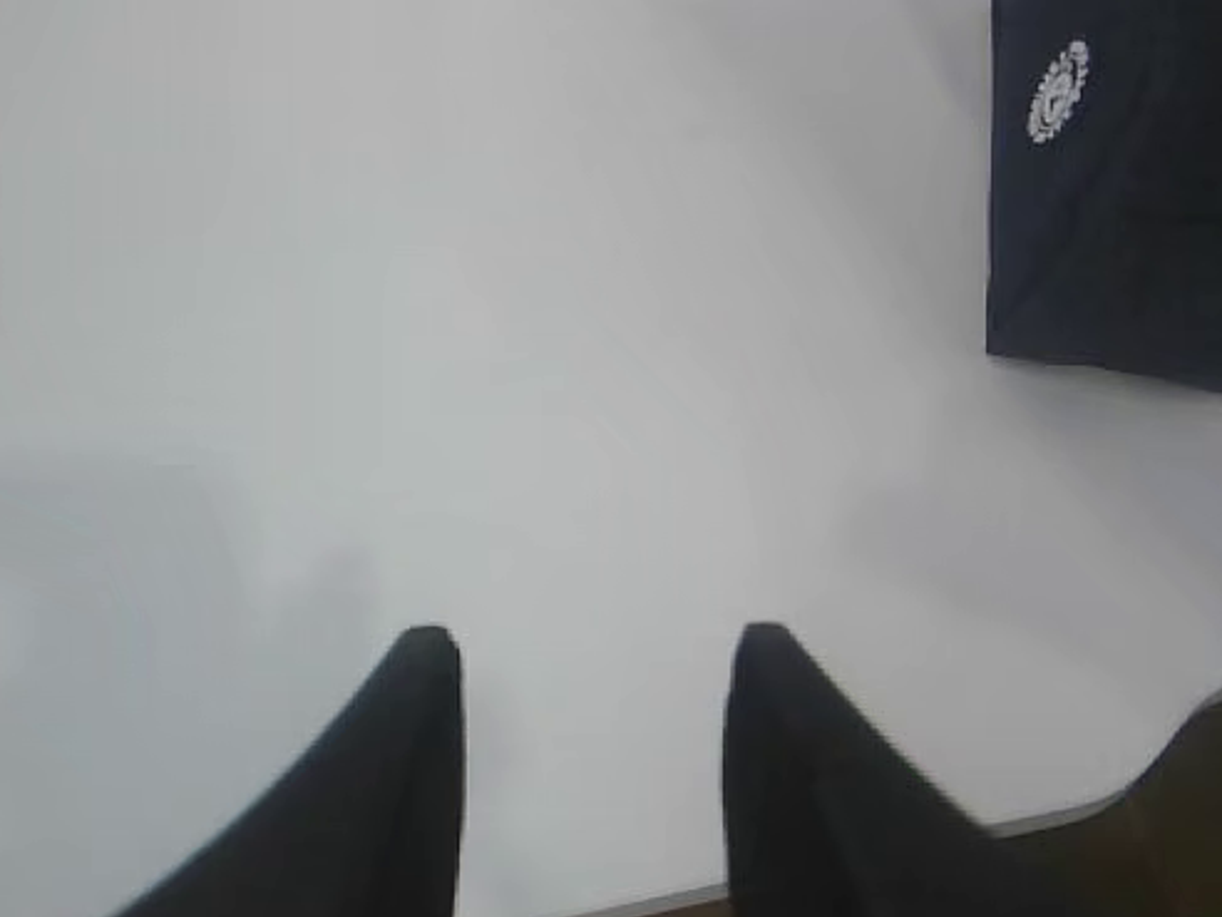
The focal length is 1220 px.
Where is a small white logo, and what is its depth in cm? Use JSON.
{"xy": [1061, 83], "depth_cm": 38.5}
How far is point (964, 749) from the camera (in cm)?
34.1
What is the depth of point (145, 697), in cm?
37.1
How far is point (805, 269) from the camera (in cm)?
45.8
